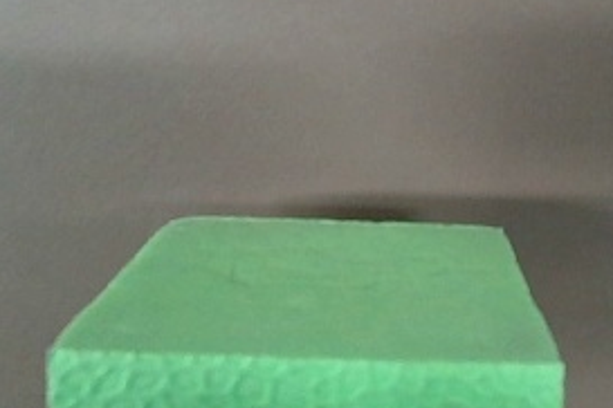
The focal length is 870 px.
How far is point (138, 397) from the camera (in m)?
0.10
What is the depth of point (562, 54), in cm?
19.1
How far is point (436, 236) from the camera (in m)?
0.16
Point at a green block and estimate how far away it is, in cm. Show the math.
Position in the image: (319, 375)
Opposite edges: (48, 373), (562, 380)
Span in pixels = √((562 − 48)² + (380 − 373)²) = 514 px
Physical span ≈ 6.2 cm
Distance from the camera = focal length × physical span / span in pixels = 870 × 6.2 / 514 = 10.5 cm
